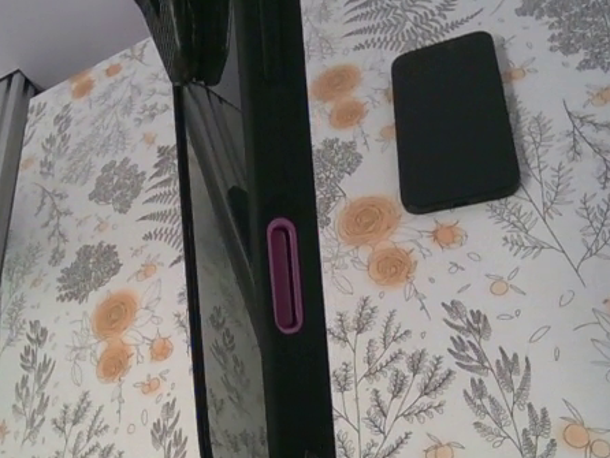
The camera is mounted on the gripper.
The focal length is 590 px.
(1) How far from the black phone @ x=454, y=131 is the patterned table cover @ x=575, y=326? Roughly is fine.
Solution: roughly 15 cm
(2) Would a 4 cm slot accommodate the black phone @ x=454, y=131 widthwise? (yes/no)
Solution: no
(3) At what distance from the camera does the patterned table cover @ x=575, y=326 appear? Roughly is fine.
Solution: roughly 30 cm
